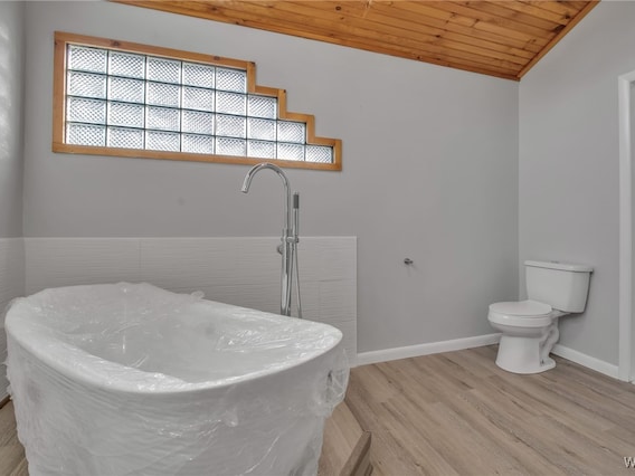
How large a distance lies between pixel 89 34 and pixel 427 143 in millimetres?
2220

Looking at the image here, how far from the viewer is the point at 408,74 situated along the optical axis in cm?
240

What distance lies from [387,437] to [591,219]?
2014 mm

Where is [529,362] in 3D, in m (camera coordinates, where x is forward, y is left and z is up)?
(2.14, -1.43, -0.84)

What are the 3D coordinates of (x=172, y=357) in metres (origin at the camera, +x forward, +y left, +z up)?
(1.51, 0.65, -0.54)

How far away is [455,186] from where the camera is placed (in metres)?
2.55

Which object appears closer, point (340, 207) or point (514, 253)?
point (340, 207)

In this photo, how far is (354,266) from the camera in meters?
2.28

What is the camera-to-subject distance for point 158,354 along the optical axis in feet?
4.96

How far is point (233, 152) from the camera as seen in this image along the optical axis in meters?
2.17

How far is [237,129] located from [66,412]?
68.8 inches

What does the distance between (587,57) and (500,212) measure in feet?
4.00

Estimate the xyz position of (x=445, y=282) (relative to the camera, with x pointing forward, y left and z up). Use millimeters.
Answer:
(2522, -1012, -347)

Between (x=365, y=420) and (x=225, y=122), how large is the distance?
6.38 ft

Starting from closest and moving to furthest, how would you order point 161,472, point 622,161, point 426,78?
1. point 161,472
2. point 622,161
3. point 426,78

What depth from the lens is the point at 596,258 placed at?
2146 millimetres

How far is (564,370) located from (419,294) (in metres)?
1.07

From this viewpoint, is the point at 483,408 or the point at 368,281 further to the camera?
the point at 368,281

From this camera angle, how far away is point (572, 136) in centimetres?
231

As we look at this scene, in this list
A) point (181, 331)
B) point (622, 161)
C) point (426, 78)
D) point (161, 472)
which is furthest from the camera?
point (426, 78)

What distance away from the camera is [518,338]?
2154 millimetres

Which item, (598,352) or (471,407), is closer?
(471,407)

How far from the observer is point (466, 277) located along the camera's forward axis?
2.58 meters
